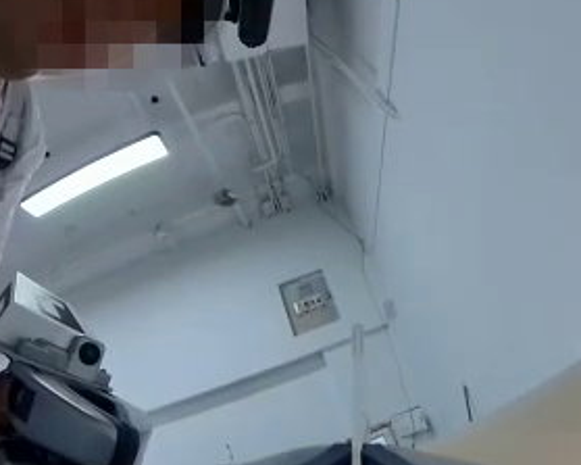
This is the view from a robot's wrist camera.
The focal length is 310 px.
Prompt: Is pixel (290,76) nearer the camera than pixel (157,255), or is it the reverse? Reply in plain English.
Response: Pixel (290,76) sits closer.

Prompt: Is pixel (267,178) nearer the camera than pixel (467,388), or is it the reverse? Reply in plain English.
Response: Pixel (467,388) sits closer.

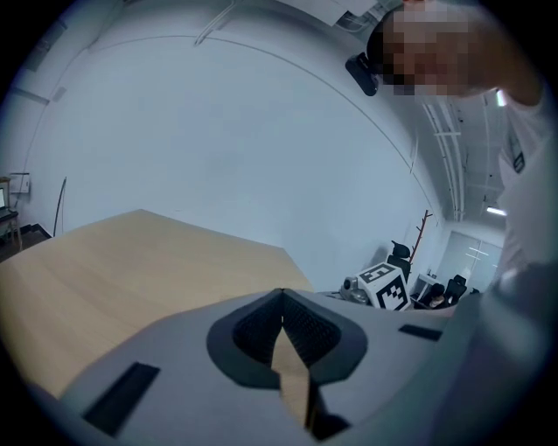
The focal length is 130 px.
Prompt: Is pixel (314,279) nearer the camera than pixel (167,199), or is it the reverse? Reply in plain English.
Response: Pixel (167,199) sits closer.

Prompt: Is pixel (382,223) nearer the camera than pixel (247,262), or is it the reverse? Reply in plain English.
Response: Pixel (247,262) sits closer.

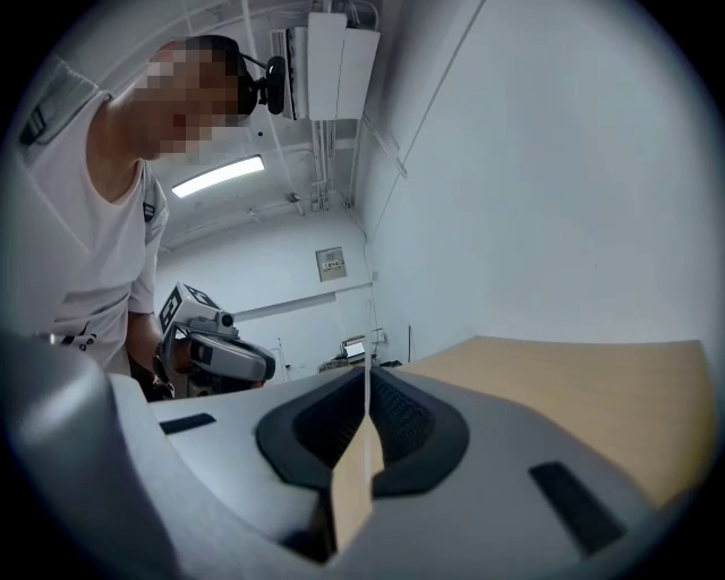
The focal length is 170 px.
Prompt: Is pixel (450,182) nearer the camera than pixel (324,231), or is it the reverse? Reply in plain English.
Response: Pixel (450,182) sits closer.

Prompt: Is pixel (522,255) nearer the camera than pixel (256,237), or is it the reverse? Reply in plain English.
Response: Pixel (522,255) sits closer.

